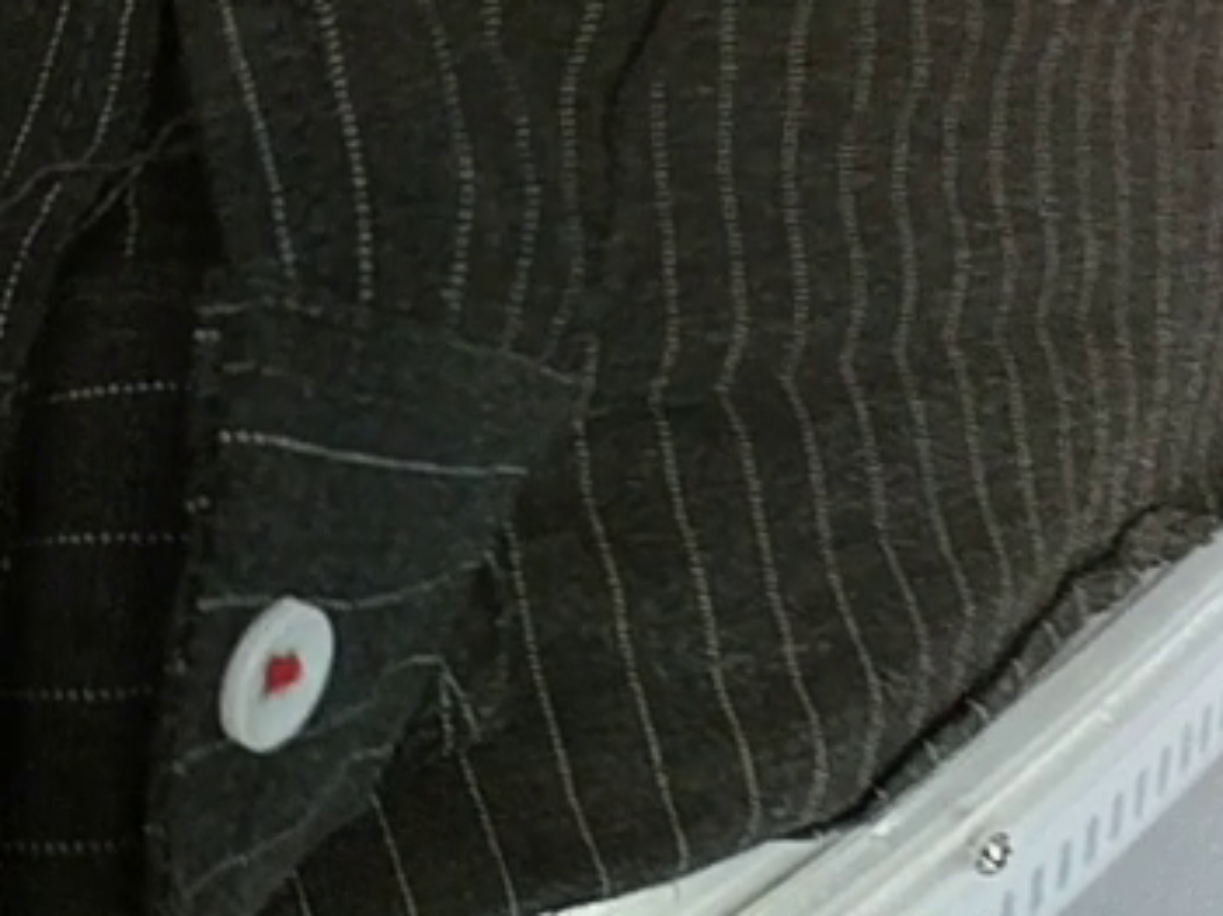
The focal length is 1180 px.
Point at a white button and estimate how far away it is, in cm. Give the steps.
Position in the image: (283, 663)
Edge pixels: (243, 743), (312, 606)
Size in the image = √((312 − 243)² + (743 − 606)²) = 153 px
True size ≈ 1.5 cm
Depth = focal length × true size / size in the image = 1180 × 1.5 / 153 = 11.6 cm
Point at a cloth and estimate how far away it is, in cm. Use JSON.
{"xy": [663, 186], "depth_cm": 13.4}
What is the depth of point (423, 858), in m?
0.13
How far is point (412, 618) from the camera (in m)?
0.12
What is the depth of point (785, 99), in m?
0.14
